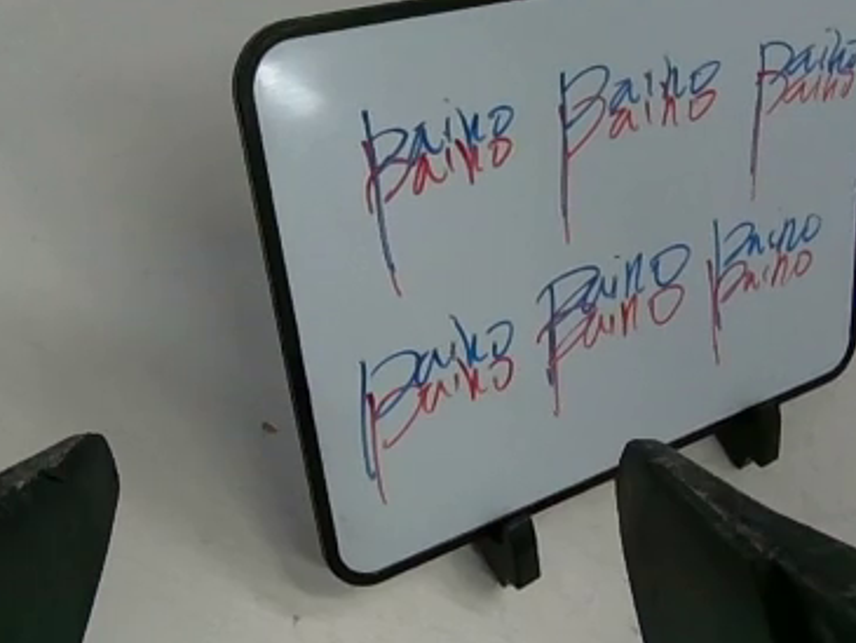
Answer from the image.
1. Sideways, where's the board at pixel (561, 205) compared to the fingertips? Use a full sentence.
The sideways correction needed to align the end effector with the board is 68 mm right.
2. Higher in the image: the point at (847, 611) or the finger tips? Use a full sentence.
The finger tips are higher in the image.
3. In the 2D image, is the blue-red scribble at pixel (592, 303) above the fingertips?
Yes.
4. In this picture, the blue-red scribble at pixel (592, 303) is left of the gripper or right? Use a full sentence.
The blue-red scribble at pixel (592, 303) is positioned to the gripper's right.
